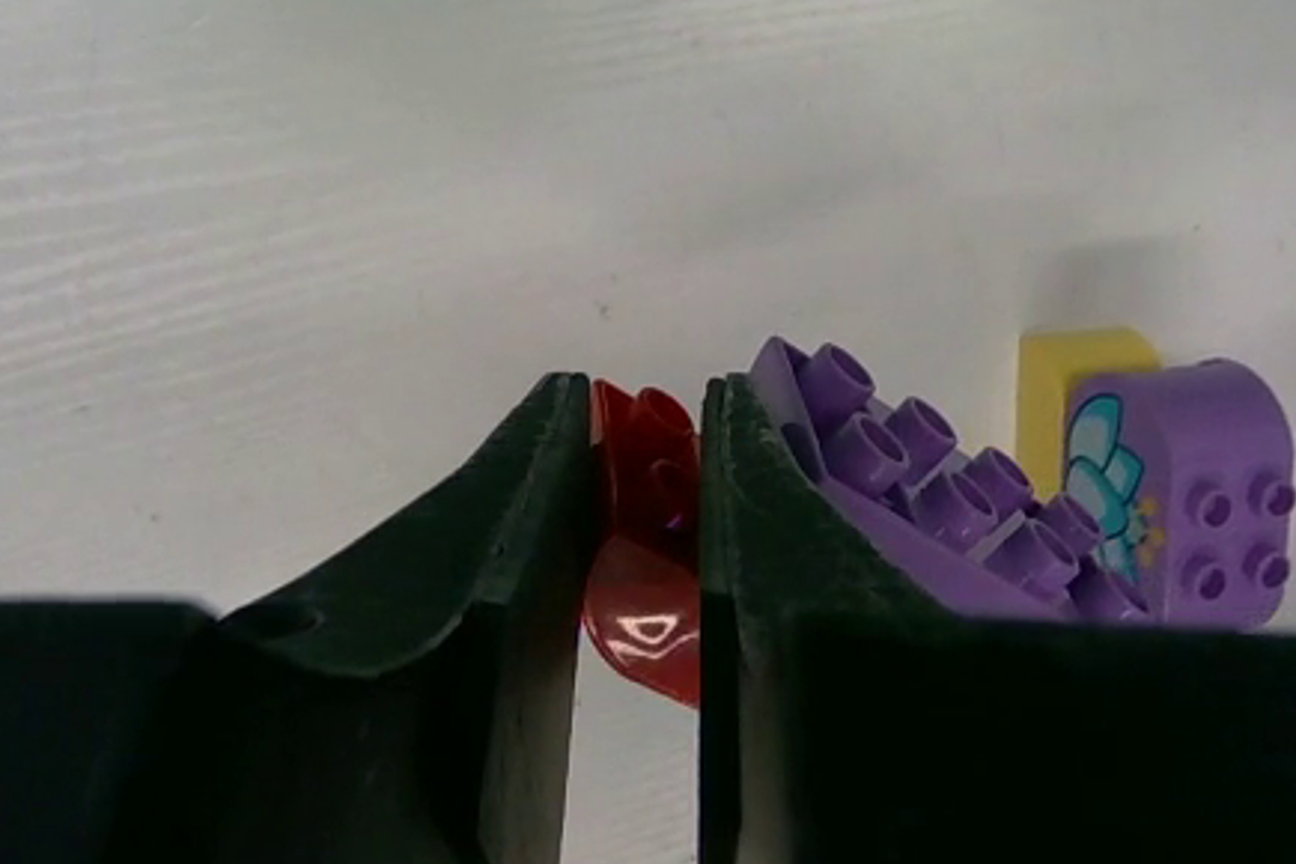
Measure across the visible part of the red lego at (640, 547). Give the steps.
True span ≈ 3.6 cm
Edge pixels: (640, 391), (640, 683)
Span in pixels = 683 − 391 = 292 px
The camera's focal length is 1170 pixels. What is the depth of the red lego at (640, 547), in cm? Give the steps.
Depth = focal length × true span ÷ span in pixels = 1170 × 3.6 ÷ 292 = 14.4 cm
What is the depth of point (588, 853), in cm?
27.6
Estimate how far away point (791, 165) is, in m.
0.26
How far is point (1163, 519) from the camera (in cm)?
24.2
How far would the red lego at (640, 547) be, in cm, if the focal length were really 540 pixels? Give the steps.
Depth = focal length × true span ÷ span in pixels = 540 × 3.6 ÷ 292 = 6.7 cm
